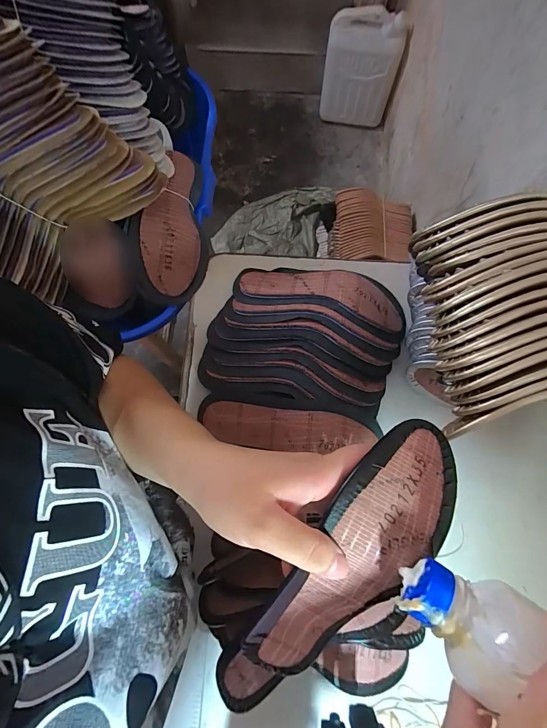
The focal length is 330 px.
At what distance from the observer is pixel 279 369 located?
40.8 centimetres

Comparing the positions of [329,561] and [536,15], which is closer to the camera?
[329,561]

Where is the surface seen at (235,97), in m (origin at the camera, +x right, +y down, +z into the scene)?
(-0.164, -1.155, 1.446)

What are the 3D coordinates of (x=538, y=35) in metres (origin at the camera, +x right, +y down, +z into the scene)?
(0.395, -0.491, 0.498)

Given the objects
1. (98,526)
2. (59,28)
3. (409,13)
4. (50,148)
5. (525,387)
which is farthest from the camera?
(409,13)

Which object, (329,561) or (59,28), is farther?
(59,28)

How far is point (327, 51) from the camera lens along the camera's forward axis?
1.133 meters

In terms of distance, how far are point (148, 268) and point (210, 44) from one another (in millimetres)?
1372

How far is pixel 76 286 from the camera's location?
43.5 centimetres

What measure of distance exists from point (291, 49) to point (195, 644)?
65.67 inches

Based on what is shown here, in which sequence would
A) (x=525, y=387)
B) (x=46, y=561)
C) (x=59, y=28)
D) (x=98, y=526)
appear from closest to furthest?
1. (x=46, y=561)
2. (x=98, y=526)
3. (x=525, y=387)
4. (x=59, y=28)

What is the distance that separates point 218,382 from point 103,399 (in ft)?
0.490

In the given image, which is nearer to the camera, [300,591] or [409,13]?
[300,591]

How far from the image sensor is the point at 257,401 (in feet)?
1.346

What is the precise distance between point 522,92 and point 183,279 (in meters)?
0.650

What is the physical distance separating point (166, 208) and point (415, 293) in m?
0.346

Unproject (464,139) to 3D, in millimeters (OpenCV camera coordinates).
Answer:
(430, -506, 754)

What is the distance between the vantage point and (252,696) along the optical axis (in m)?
0.305

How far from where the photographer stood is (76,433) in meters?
0.228

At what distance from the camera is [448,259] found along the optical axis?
30.0 centimetres

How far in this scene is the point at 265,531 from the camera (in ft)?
0.613

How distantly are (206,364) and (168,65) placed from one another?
0.488 metres

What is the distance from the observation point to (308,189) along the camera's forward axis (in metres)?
1.328
